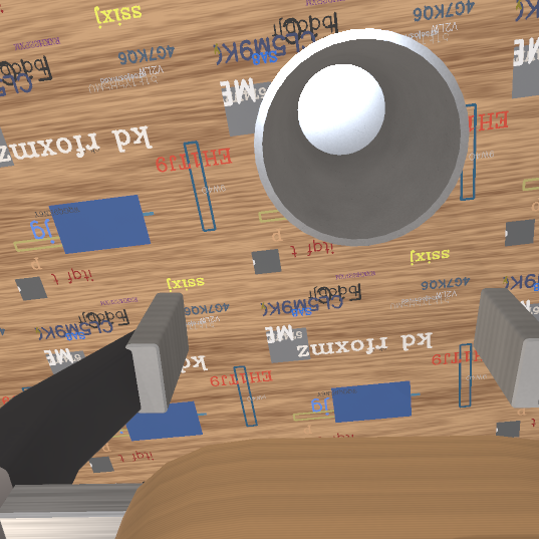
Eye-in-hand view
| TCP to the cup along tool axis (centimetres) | 16 |
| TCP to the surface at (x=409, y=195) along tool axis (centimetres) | 8 |
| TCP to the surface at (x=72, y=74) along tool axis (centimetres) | 17 |
